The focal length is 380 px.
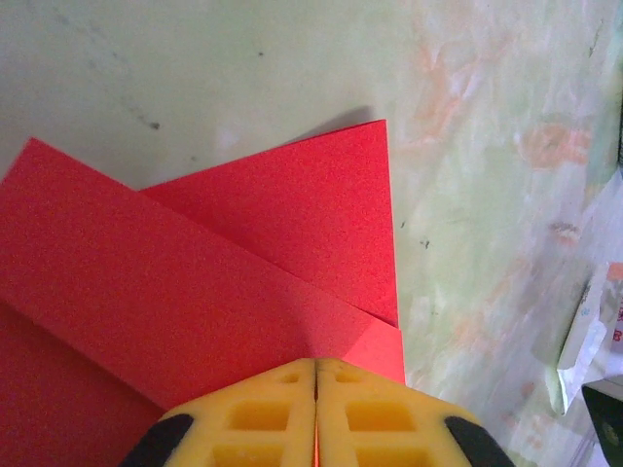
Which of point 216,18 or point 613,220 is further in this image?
point 613,220

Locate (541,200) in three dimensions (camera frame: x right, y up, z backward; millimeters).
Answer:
(118, 17, -195)

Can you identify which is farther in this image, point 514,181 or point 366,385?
point 514,181

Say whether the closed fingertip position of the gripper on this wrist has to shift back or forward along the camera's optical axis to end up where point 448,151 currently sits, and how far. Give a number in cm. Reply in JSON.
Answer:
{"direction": "forward", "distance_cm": 2.6}

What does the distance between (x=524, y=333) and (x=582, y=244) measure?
0.110 meters

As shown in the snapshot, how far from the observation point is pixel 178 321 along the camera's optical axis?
67mm

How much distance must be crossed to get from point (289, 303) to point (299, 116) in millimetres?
40

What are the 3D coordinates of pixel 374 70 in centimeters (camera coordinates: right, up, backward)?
(1.5, 3.9, -9.1)

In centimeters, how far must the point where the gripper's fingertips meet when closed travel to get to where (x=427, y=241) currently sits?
5.3

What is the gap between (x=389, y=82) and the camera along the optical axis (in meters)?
0.096

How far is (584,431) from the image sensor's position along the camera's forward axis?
48.4 centimetres

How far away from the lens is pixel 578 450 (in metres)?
0.480

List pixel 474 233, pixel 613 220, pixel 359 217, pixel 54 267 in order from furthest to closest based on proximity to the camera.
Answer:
pixel 613 220
pixel 474 233
pixel 359 217
pixel 54 267

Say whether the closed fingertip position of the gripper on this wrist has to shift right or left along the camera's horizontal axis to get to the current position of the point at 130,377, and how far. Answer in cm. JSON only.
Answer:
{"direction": "left", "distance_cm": 3.1}

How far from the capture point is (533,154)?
175 millimetres

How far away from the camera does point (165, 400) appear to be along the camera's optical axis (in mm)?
68

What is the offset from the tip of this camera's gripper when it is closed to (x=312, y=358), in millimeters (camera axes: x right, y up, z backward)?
(-1, 0, 3)

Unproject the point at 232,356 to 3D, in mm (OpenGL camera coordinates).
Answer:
(-16, -25, -76)

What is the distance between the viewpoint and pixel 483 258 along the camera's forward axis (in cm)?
15.7

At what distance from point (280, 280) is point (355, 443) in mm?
35

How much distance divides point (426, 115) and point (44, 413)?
0.357ft

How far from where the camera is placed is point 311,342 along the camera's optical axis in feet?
0.298

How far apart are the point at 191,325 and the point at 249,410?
19 millimetres

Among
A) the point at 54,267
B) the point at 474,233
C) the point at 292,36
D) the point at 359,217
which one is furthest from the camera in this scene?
the point at 474,233

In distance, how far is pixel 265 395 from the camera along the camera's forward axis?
7.1 cm

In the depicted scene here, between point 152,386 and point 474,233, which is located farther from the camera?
point 474,233
